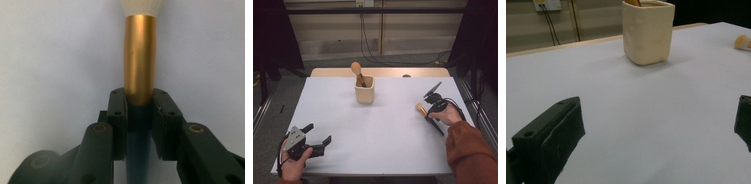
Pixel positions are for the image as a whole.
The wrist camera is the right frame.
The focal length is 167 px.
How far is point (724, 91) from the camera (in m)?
0.273
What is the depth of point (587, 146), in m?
0.180
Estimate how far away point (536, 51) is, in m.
0.447
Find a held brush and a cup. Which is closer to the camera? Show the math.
Held brush: pixel (749, 42), depth ~ 41.2 cm
Cup: pixel (647, 35), depth ~ 29.4 cm
Comparison: 29.4 < 41.2
Answer: cup
